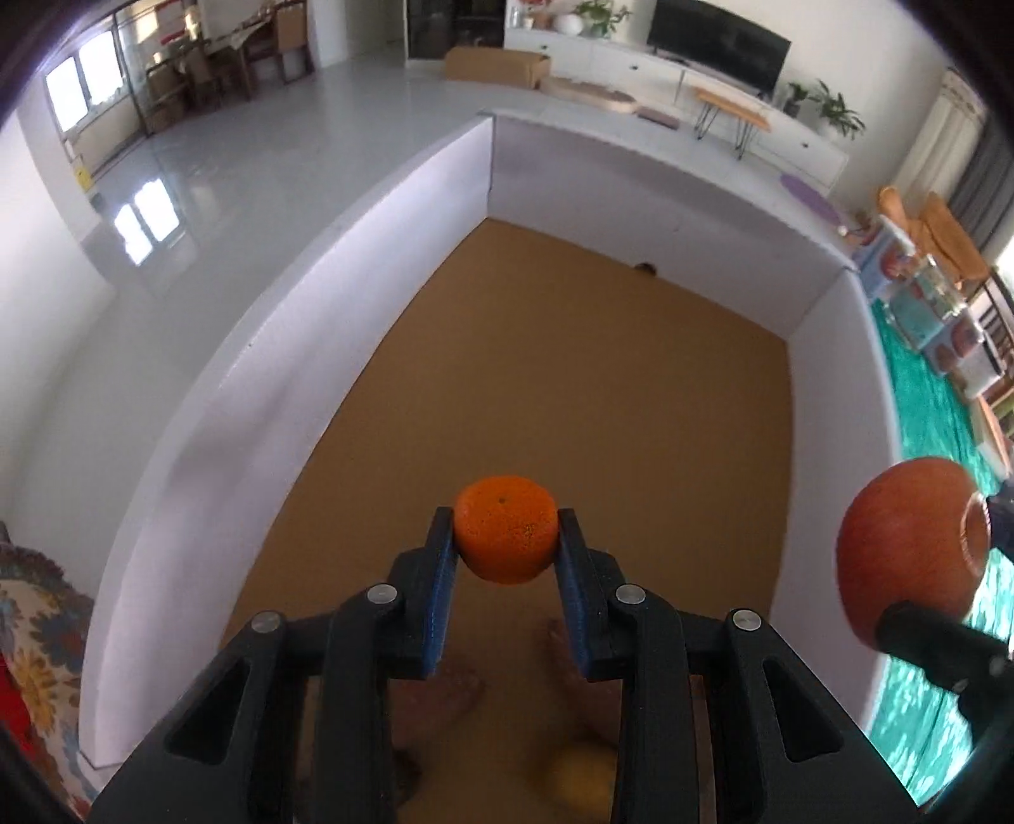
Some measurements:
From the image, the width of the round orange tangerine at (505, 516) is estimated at 0.029 metres.
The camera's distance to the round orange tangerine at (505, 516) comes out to 0.105 metres.
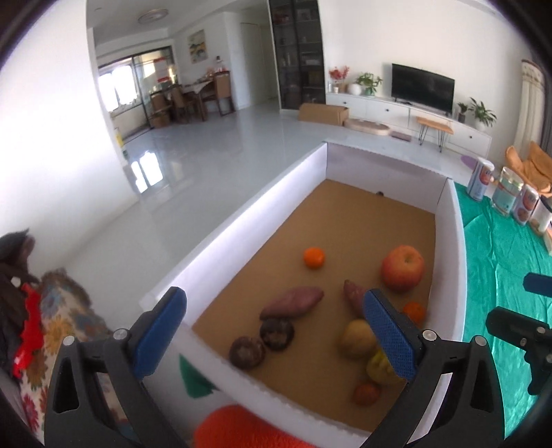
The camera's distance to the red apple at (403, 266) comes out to 0.249 metres.
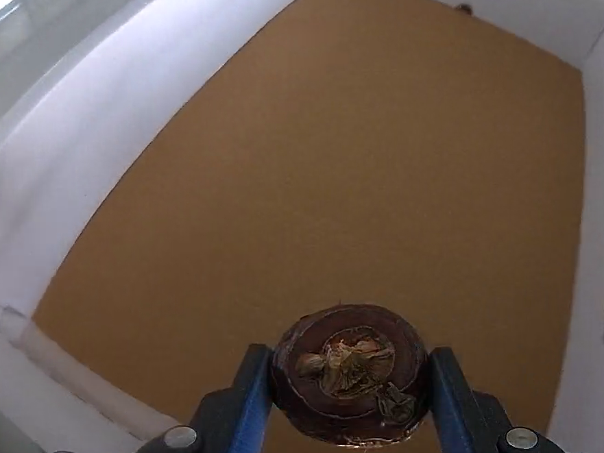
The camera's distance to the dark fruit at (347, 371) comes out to 0.105 metres.
